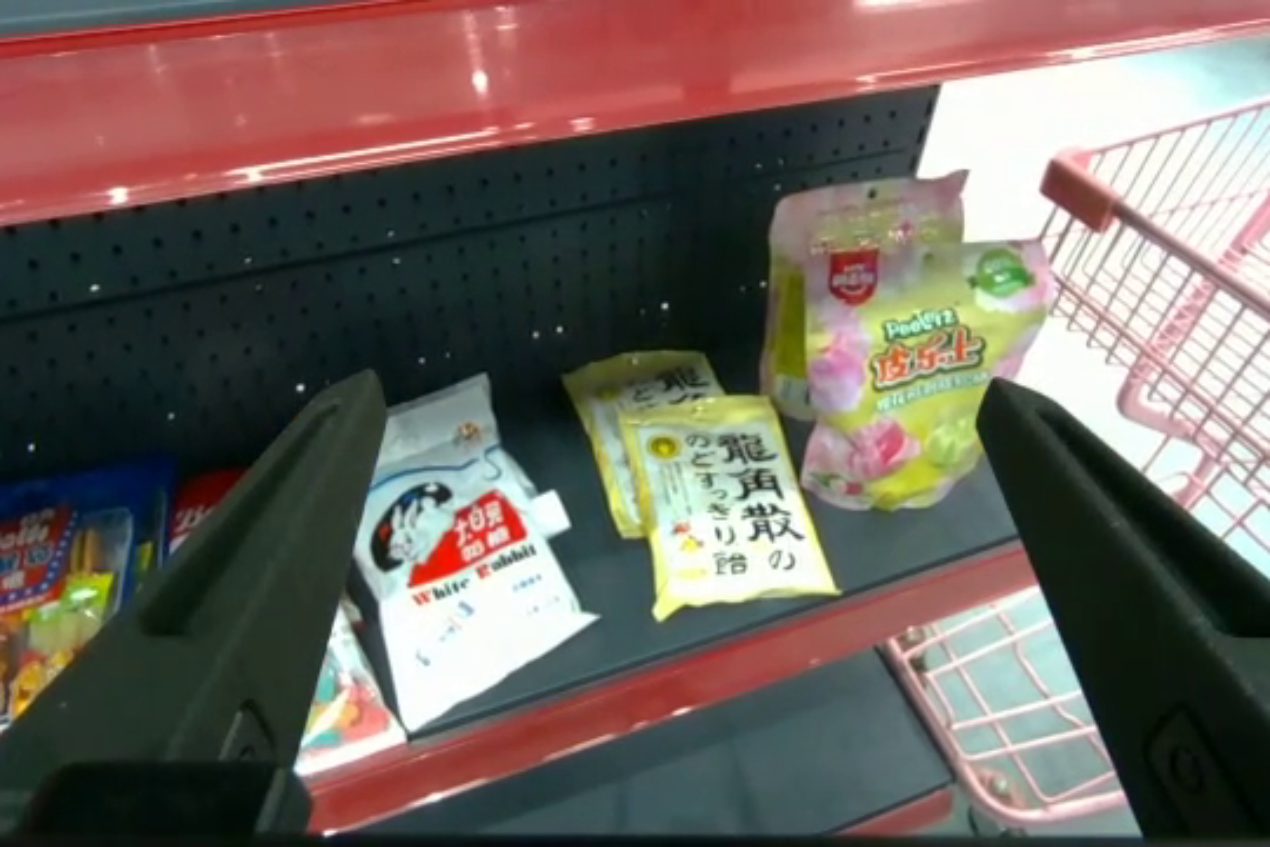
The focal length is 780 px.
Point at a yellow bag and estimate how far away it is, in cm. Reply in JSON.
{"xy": [737, 509], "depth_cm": 57.3}
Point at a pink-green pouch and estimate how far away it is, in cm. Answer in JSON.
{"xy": [892, 354], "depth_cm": 52.9}
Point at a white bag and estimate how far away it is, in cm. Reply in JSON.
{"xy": [455, 577], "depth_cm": 51.8}
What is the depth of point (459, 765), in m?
0.49
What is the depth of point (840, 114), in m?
0.64
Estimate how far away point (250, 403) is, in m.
0.62
